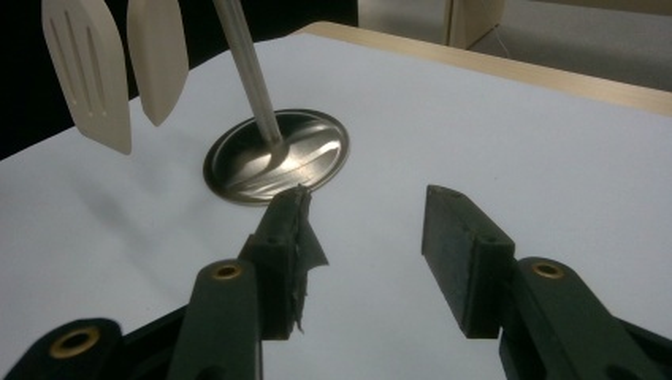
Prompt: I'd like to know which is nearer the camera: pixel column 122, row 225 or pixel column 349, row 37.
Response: pixel column 122, row 225

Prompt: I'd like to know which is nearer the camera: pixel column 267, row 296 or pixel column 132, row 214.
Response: pixel column 267, row 296

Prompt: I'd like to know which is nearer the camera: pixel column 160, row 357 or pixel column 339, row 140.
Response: pixel column 160, row 357

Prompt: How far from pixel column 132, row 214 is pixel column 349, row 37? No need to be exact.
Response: 42 centimetres

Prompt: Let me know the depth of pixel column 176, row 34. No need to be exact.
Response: 27 centimetres

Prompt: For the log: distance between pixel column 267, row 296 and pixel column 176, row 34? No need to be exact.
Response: 27 centimetres

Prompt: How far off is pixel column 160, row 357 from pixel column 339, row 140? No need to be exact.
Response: 29 centimetres

